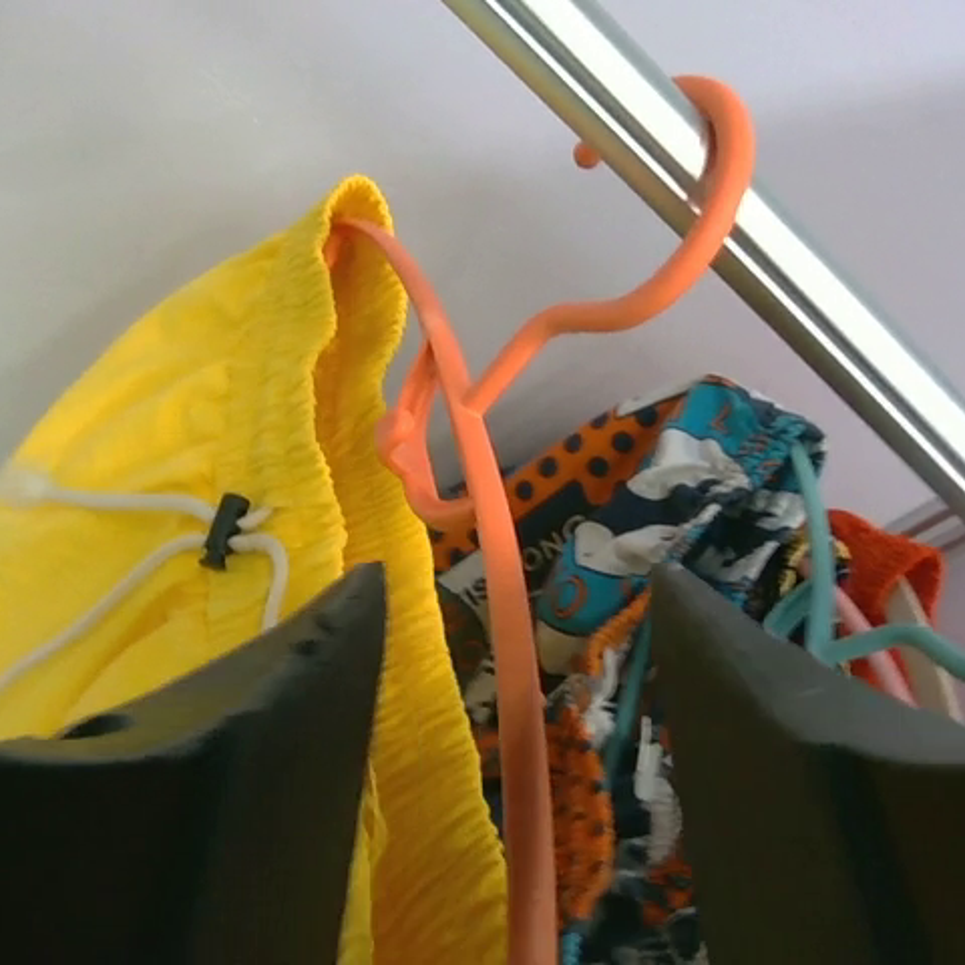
**Question:** Tool tip moves 50 mm along its heading. Still short of the bar at pixel (x=565, y=49) afterwards? (Y/N)
**Answer:** Y

**Question:** Give the lateral move that would center the gripper on the bar at pixel (x=565, y=49). A rough figure will do.
**Answer:** For the bar at pixel (x=565, y=49): 9 mm right.

